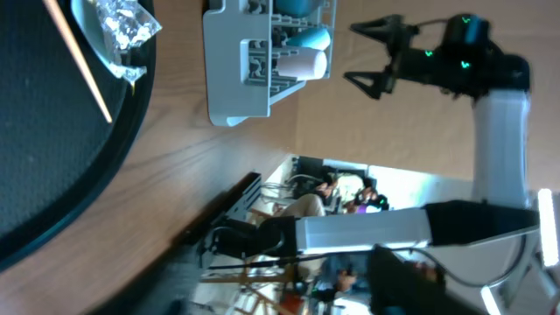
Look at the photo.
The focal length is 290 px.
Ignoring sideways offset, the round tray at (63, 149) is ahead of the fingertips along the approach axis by 5.9 in.
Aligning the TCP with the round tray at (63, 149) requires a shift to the left.
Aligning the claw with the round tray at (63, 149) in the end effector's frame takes 7.4 in to the left and 1.1 in down.
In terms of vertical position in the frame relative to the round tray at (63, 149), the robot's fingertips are further down.
